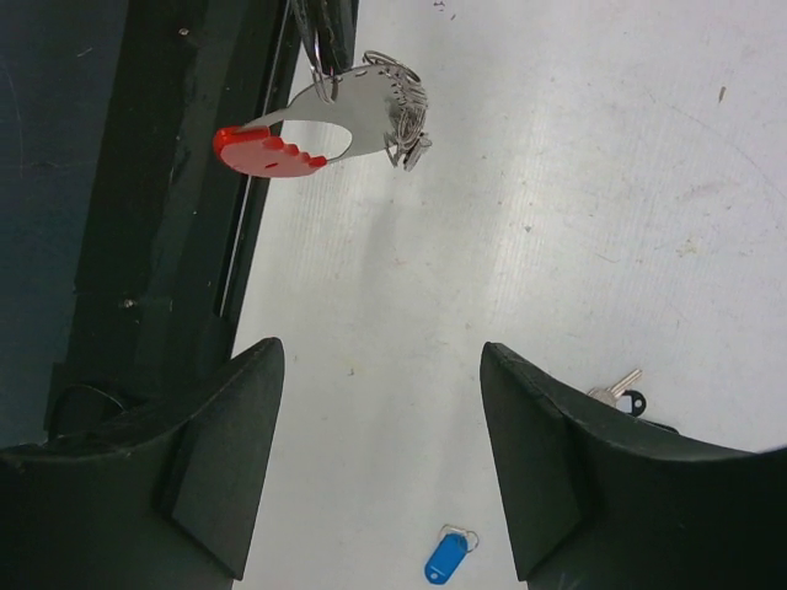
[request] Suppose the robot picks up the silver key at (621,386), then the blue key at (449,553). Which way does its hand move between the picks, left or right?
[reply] left
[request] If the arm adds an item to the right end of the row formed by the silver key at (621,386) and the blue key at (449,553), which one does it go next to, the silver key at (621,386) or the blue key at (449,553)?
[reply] the silver key
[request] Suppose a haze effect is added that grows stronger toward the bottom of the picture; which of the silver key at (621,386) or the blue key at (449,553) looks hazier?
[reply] the blue key
